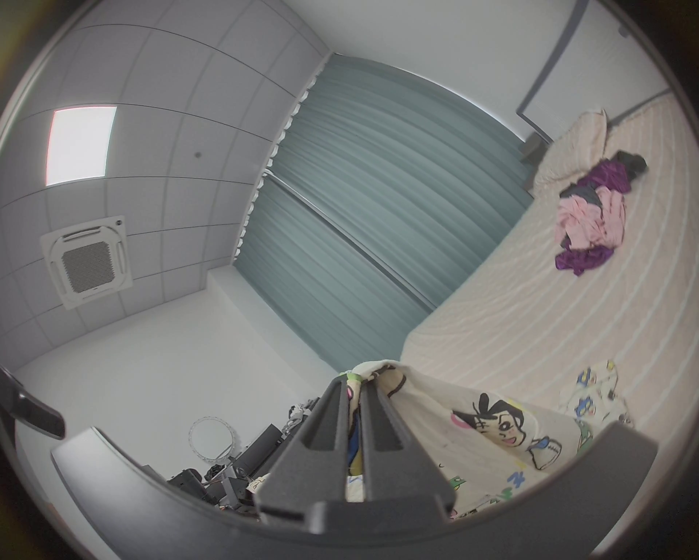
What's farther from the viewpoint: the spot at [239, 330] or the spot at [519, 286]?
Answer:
The spot at [239, 330].
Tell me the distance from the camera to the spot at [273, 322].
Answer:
2.54 metres.
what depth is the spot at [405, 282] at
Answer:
1.76 metres.
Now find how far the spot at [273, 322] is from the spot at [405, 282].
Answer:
1.88 metres.
